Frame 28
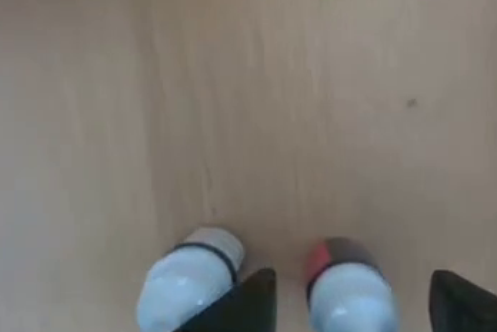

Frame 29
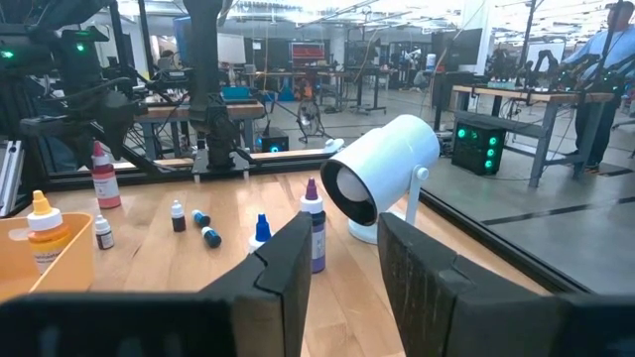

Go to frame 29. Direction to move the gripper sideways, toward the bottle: left.
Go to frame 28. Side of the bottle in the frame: right.
